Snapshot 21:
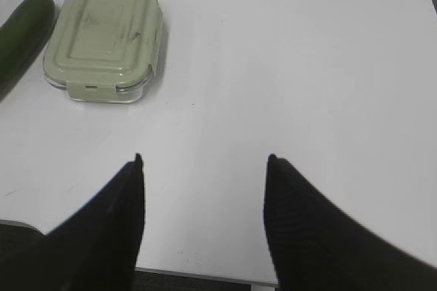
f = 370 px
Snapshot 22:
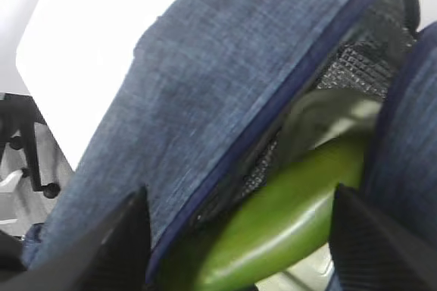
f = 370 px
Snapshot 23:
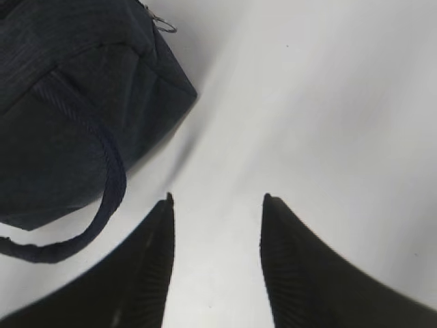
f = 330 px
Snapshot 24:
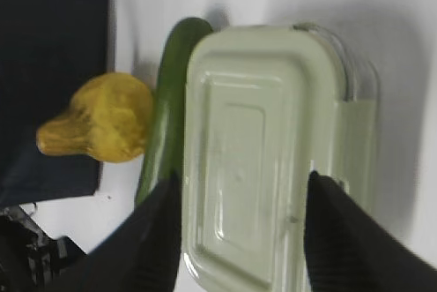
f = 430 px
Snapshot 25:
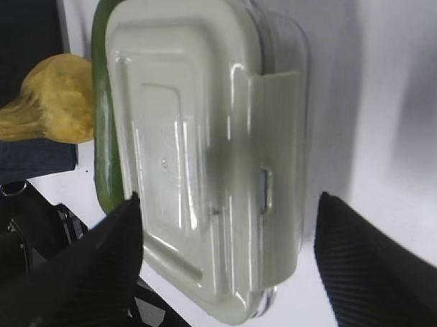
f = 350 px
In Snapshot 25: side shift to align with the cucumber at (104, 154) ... left by 8 centimetres
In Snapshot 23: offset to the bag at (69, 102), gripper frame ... left by 9 centimetres, up by 1 centimetre, forward by 11 centimetres
